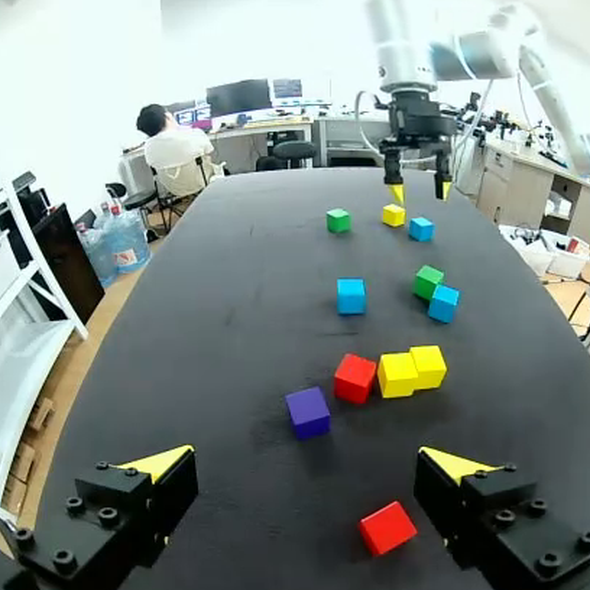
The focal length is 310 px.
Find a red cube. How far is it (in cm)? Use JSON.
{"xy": [356, 370], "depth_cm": 27.0}
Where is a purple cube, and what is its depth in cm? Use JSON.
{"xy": [308, 407], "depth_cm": 24.8}
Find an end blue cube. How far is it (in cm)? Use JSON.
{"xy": [421, 226], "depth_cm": 45.8}
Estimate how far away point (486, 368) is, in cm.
29.4
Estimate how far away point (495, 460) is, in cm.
22.3
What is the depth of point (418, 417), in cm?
26.4
